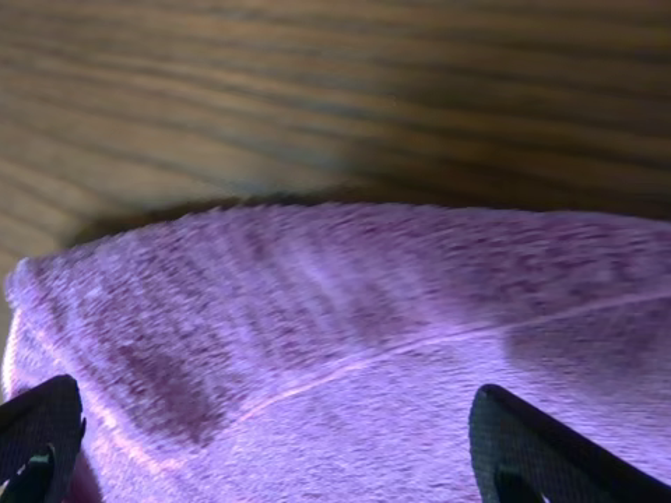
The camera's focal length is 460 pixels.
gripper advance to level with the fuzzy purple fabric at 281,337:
3.0 cm
